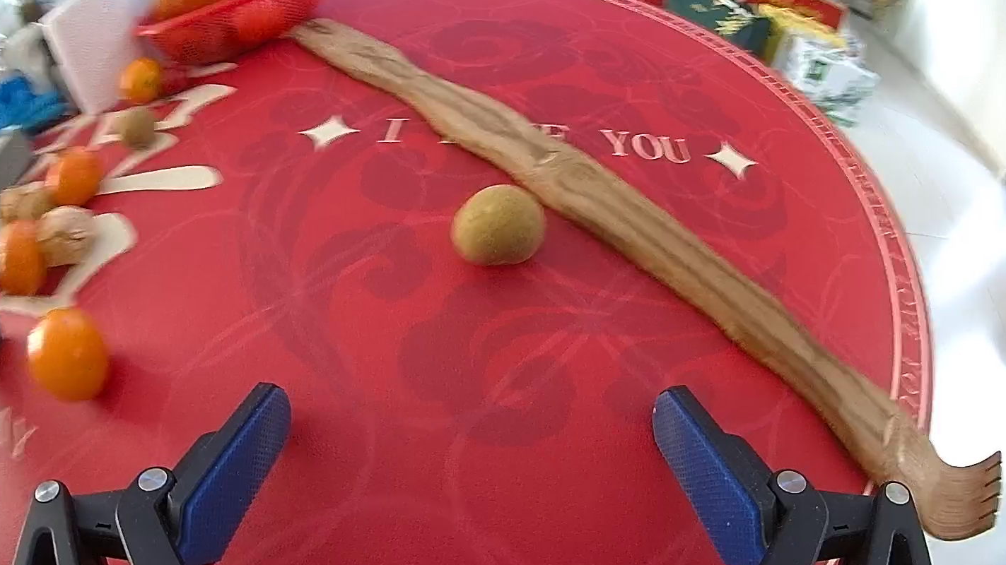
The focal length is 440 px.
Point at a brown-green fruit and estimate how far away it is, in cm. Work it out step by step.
Position in the image: (498, 226)
Edge pixels: (452, 225), (545, 225)
Span in the image = 545 - 452 = 93 px
Actual span ~ 2.8 cm
Depth = focal length * actual span / span in the image = 440 * 2.8 / 93 = 13.2 cm
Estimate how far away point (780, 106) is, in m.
0.212
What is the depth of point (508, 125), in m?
0.174
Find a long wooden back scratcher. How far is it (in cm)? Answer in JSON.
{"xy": [579, 189], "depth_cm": 15.1}
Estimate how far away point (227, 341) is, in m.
0.126
